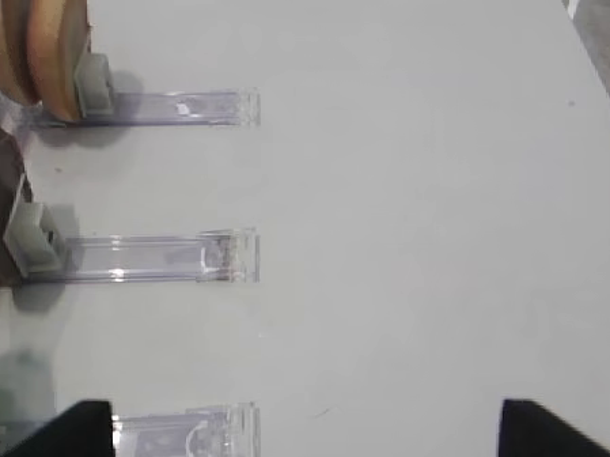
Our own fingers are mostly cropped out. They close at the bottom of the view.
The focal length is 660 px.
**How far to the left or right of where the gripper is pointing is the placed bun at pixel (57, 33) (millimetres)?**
153 mm left.

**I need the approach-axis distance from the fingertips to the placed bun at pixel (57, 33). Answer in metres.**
0.344 m from the fingertips.

